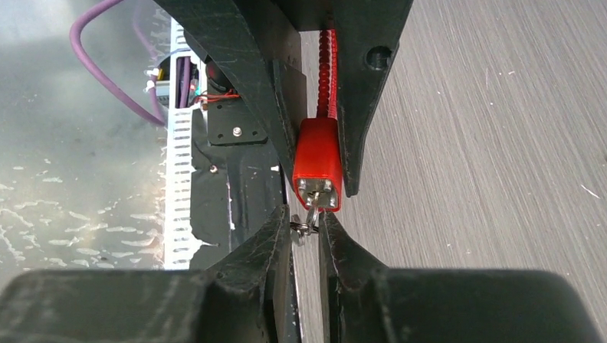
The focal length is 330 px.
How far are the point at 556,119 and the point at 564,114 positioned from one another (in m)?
0.016

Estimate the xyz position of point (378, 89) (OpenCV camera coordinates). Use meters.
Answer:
(0.026, -0.028, 0.113)

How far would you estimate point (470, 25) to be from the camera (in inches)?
19.35

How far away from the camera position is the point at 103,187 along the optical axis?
0.368m

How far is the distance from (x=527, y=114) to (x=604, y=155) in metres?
0.107

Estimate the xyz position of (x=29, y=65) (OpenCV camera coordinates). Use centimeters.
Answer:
(-34.5, -13.3, 42.3)

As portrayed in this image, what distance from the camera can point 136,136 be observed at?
15.49 inches

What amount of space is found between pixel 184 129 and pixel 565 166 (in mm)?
478

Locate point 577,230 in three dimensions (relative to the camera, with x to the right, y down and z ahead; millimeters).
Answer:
(323, 70, 378)

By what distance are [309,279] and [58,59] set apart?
16.46 inches

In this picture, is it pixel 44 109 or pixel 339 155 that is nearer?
pixel 339 155

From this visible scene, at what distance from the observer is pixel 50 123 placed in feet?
1.294

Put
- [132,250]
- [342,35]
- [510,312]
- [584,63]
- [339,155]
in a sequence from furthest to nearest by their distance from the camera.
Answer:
[584,63] > [132,250] > [339,155] > [342,35] > [510,312]

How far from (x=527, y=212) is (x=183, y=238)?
396 mm

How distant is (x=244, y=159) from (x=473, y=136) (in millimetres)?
289

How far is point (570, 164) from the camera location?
1.350 feet

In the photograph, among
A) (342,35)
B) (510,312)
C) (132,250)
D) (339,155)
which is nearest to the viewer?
(510,312)

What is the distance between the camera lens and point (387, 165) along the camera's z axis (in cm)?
39.8

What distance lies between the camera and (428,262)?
356 millimetres

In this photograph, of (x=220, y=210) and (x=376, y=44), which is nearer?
(x=376, y=44)

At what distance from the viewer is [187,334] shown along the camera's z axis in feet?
0.108

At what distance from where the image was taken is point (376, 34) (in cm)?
9.3

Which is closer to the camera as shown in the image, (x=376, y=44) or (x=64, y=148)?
(x=376, y=44)
